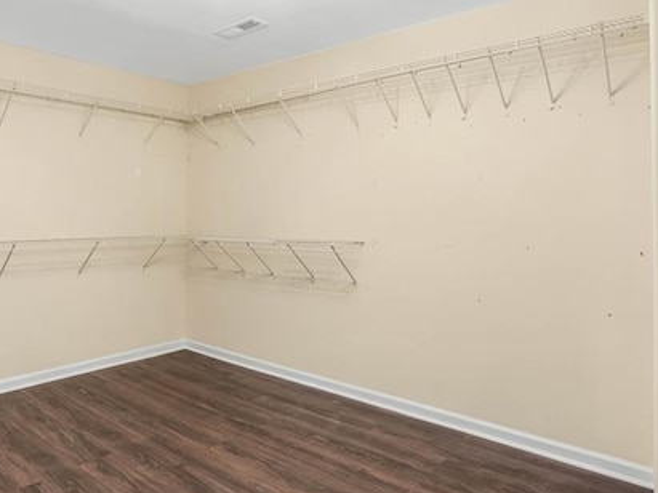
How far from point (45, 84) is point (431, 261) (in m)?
3.02

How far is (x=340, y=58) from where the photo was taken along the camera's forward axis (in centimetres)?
348

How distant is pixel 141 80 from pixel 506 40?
287cm

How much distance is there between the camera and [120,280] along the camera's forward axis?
13.0ft

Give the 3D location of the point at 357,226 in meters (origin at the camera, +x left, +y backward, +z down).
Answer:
(-0.18, -3.45, -0.14)

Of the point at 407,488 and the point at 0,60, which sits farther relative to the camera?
the point at 0,60

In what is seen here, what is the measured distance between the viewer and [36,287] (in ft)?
11.1

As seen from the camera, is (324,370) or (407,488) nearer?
(407,488)

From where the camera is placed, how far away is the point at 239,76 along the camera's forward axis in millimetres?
4089

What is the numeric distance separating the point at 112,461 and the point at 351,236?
6.53 ft

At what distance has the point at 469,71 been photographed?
2.97 meters

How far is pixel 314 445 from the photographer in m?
2.78

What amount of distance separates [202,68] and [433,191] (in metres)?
2.17

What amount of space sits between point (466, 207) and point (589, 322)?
2.74 ft

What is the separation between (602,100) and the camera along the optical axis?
262 centimetres

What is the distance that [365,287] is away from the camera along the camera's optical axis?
11.3 feet

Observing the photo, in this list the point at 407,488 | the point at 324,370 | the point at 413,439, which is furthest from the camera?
the point at 324,370

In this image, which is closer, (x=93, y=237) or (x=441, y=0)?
(x=441, y=0)

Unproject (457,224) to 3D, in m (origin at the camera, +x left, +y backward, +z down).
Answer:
(-0.74, -3.06, -0.14)

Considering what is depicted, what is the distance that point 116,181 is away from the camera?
388cm

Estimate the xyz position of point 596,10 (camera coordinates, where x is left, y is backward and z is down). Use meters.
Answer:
(-1.32, -2.62, -1.19)

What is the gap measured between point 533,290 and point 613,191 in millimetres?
624

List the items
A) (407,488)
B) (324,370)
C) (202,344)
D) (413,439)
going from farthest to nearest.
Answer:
(202,344), (324,370), (413,439), (407,488)
